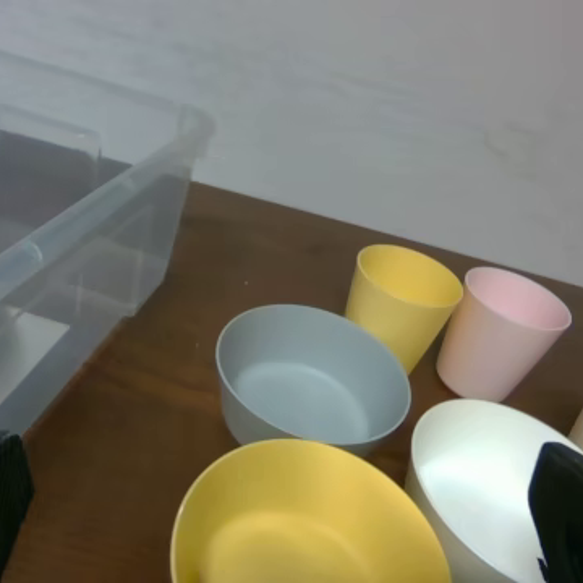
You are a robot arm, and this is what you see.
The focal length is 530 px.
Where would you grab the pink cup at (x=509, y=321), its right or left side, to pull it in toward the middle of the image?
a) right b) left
b)
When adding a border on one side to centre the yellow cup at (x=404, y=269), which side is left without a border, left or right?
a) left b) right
a)
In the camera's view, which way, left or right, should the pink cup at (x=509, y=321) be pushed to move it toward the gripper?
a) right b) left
b)
